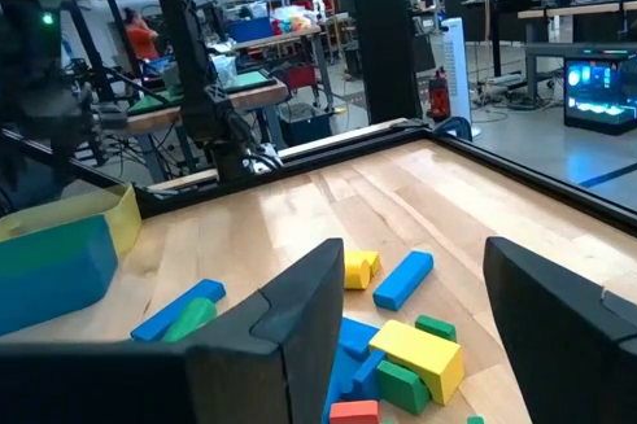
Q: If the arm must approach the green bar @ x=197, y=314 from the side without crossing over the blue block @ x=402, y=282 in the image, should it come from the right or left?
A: left
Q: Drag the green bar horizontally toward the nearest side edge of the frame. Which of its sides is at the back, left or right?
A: right
